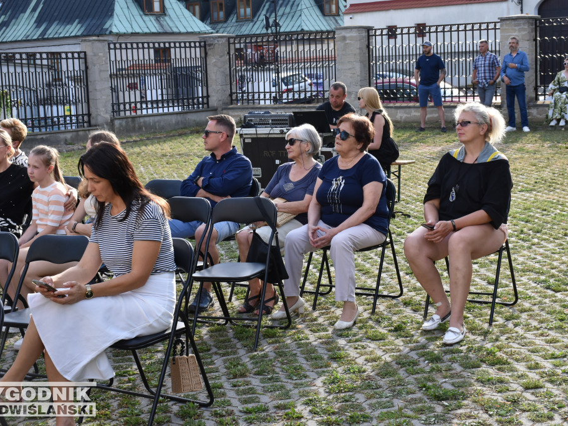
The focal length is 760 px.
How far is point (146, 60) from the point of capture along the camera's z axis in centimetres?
2101

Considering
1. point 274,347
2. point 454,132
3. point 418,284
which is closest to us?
point 274,347

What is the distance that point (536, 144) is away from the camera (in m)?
15.0

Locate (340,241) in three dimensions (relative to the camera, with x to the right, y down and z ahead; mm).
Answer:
(441, 218, 5898)

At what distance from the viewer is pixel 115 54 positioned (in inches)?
781

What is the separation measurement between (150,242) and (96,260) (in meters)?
0.48

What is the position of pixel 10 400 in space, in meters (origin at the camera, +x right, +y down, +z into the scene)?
(-1.56, 1.07, 4.34)

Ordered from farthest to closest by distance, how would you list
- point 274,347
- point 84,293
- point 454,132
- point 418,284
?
point 454,132, point 418,284, point 274,347, point 84,293

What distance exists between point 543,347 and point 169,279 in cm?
257

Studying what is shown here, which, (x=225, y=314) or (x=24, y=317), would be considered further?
(x=225, y=314)

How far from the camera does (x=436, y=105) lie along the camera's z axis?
17.8 m

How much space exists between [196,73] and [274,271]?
1679 centimetres

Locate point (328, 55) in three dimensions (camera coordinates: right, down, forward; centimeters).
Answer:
(121, -432, 2078)

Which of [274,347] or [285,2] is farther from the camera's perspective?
[285,2]

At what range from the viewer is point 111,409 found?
460 cm

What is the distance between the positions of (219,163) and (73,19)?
37.4 metres

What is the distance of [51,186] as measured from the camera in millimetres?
6430

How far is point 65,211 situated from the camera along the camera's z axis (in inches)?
254

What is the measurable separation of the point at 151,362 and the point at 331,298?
1.95 meters

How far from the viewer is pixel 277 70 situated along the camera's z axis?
21.7m

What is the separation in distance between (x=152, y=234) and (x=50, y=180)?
2439mm

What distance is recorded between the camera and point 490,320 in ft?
18.7

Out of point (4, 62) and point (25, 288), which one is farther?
point (4, 62)
